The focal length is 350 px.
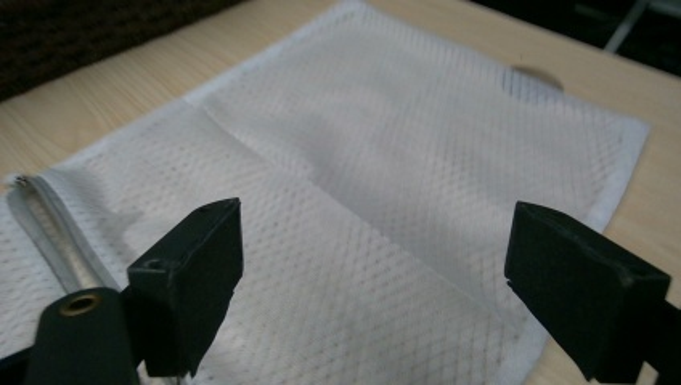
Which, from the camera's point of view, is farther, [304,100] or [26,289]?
[304,100]

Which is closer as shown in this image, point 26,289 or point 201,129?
point 26,289

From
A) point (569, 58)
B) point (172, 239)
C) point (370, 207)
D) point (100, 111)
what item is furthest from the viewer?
point (569, 58)

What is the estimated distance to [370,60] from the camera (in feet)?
0.978

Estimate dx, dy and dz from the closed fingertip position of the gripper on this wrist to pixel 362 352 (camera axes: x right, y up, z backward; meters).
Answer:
(0.001, -0.067, -0.049)

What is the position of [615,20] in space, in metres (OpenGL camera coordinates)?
(1.084, 0.678, -1.362)

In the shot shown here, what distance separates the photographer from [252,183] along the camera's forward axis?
22.2cm

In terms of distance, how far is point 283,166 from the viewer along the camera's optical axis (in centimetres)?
22.9

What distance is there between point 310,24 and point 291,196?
20.3 centimetres

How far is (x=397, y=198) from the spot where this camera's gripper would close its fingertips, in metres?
0.105

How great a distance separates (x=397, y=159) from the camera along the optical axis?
232mm

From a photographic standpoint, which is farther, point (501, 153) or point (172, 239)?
point (501, 153)

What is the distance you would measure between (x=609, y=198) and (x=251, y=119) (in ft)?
0.791

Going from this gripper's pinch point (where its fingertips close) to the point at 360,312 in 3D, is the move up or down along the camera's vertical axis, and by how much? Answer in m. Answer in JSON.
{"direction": "down", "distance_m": 0.053}

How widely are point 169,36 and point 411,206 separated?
27.9 cm

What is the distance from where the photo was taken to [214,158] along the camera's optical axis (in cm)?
23.5

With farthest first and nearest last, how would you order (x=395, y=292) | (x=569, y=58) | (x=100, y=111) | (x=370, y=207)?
1. (x=569, y=58)
2. (x=100, y=111)
3. (x=370, y=207)
4. (x=395, y=292)

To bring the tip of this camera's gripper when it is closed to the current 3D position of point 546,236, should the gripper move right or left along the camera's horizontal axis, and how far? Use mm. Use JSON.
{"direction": "right", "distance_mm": 39}

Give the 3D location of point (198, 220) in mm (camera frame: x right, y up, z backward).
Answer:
(-33, -7, -81)

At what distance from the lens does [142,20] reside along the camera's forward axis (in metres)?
0.302

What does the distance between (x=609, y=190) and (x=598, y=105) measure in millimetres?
86

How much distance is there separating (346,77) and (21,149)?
0.240 meters

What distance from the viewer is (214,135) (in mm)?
247

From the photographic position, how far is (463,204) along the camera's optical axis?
0.690 ft

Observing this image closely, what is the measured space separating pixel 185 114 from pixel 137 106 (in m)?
0.042

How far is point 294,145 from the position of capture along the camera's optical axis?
0.790 feet

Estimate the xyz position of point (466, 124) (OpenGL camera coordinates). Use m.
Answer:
(0.091, 0.049, -0.251)
